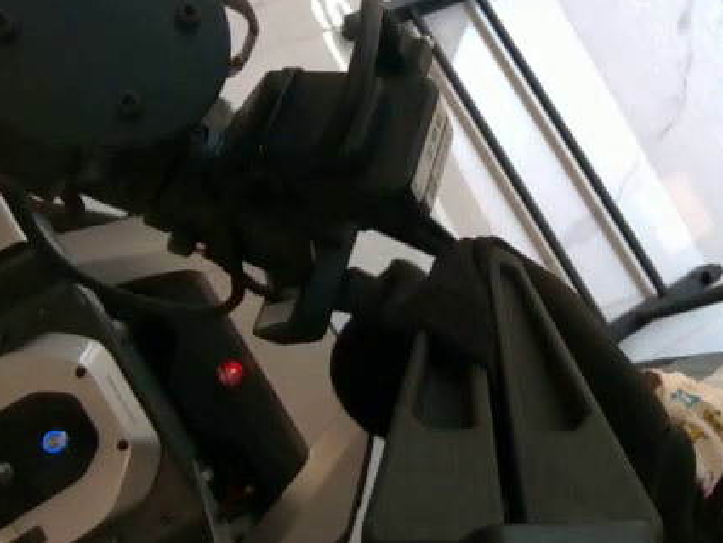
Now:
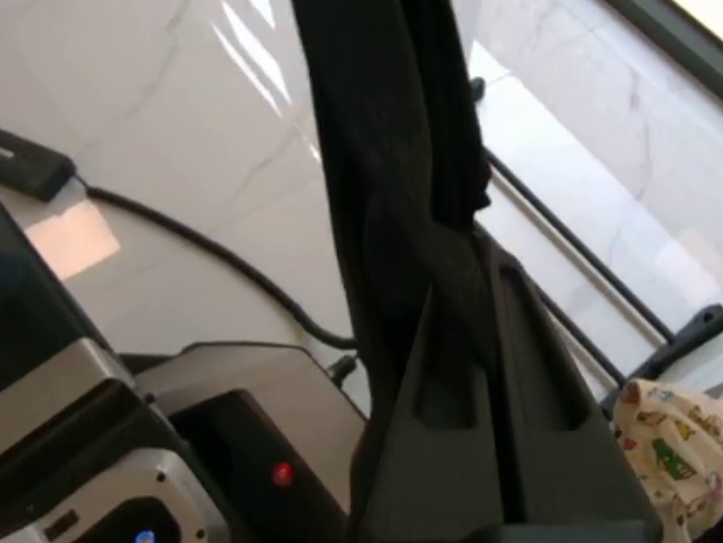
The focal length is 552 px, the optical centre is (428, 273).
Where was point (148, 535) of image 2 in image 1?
[59, 435]
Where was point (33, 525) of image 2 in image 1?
out of view
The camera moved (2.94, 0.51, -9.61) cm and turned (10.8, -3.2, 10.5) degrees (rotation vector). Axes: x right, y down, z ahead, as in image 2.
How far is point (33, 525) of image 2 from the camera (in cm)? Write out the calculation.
Match in image 1: out of view, so can't triangulate
Estimated depth ≈ 46.0 cm
